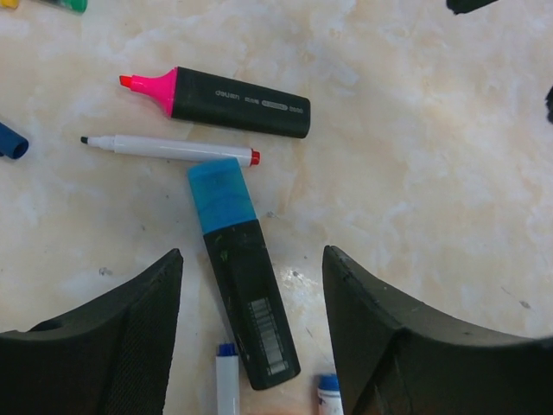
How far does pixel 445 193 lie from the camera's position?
234mm

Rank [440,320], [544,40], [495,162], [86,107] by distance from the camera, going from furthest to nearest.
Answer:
[544,40], [495,162], [86,107], [440,320]

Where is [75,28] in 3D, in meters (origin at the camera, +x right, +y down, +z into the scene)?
(-0.106, -0.094, 0.188)

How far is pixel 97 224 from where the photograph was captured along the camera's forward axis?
0.168m

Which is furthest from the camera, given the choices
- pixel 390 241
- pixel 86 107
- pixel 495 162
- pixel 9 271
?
pixel 495 162

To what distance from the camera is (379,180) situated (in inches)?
8.72

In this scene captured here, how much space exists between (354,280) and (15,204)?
0.149 metres

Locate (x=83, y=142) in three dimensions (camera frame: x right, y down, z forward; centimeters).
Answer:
(-9.2, -3.1, 17.1)

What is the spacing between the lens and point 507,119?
0.878ft

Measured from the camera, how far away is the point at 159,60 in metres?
0.198

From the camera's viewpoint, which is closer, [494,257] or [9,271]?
[9,271]

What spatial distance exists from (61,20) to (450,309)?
10.31 inches

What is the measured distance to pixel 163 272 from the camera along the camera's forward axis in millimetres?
112

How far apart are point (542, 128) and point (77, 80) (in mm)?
305

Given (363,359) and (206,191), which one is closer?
(363,359)

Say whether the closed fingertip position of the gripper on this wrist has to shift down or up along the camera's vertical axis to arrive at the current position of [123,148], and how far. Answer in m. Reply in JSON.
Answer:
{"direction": "up", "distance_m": 0.048}

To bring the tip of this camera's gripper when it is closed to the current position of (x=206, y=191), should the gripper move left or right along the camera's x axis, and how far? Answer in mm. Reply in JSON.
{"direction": "left", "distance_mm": 24}

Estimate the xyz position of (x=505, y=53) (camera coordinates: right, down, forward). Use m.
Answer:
(0.170, -0.115, 0.286)

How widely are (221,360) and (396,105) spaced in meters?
0.182

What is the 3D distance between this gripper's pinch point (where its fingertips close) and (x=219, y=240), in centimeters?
2.6

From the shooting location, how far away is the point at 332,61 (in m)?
0.234

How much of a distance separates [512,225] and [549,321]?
0.197ft

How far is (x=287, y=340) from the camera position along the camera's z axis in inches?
6.65

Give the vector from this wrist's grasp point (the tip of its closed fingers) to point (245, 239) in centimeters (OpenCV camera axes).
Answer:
(-0.5, -0.5, 2.1)

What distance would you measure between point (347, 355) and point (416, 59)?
8.60 inches

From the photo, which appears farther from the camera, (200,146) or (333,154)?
(333,154)

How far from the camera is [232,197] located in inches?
6.82
